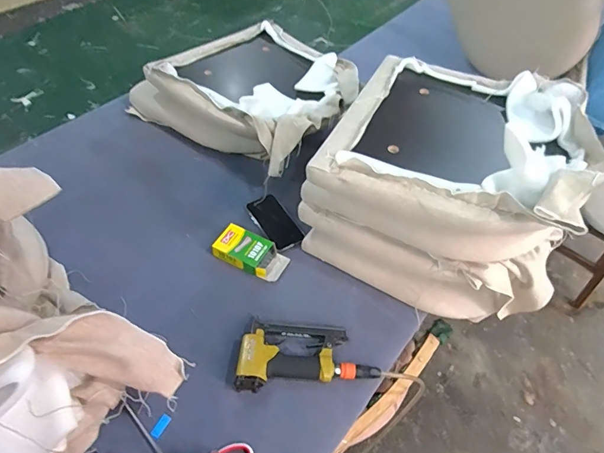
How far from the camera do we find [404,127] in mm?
894

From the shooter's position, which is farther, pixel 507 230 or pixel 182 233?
pixel 182 233

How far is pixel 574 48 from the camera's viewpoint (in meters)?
1.249

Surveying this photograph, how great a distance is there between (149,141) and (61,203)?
0.287m

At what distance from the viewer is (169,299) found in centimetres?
82.0

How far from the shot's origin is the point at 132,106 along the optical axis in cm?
116.4

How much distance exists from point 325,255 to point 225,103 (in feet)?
1.473

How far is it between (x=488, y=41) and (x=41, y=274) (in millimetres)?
1517

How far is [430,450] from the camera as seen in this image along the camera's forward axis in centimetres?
136.8

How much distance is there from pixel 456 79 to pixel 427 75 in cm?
6.3

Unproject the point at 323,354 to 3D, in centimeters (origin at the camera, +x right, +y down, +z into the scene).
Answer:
(4.0, 23.4, 74.5)

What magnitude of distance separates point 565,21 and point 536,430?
1.345 meters

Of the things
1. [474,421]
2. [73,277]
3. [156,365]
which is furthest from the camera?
[474,421]

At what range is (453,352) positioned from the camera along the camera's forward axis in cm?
160.6

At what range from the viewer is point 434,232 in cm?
69.2

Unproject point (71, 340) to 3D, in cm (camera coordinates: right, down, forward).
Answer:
(-28.5, 14.0, 51.3)

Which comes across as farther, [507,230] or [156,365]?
[507,230]

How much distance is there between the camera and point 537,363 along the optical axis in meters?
1.593

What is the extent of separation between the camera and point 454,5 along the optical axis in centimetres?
144.6

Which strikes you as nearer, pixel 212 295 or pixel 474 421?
pixel 212 295

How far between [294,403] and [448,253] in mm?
376

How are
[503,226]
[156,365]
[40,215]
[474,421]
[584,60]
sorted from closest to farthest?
[156,365]
[503,226]
[40,215]
[584,60]
[474,421]

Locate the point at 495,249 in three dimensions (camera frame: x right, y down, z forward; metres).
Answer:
(0.341, 0.040, 0.715)
